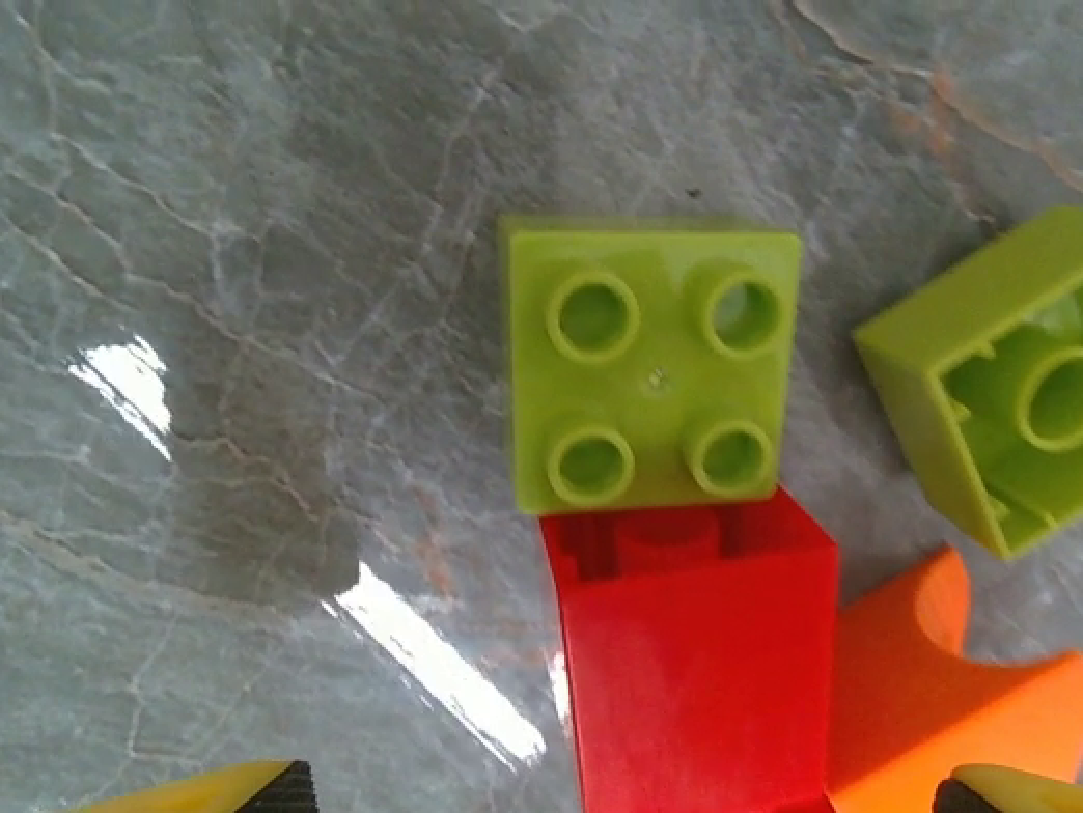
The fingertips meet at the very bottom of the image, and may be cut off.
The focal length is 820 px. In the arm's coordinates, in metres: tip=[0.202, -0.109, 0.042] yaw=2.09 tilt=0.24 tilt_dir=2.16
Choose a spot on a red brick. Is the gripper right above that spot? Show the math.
Red brick: at (696, 675)
Going straight down, the gripper lands at: (615, 778)
Gap right in the image ≈ 0.009 m
Gap up in the image ≈ 0.014 m
Image right, in the arm's axes = (cos(yaw), sin(yaw)) = (cos(2.09), sin(2.09)) = (-0.496, 0.868)
Image up, in the arm's axes = (-sin(yaw), cos(yaw)) = (-0.868, -0.496)
Move = gap right × image right + gap up × image up = 0.009 × (-0.496, 0.868) + 0.014 × (-0.868, -0.496) = (-0.017, 0.001) m
Target = tip + move = (0.202, -0.109) + (-0.017, 0.001) = (0.185, -0.108) m
Length of the move = √((-0.017)² + 0.001²) = 0.017 m
Lined up (within 0.02 m)? 0.017 < 0.02, so yes
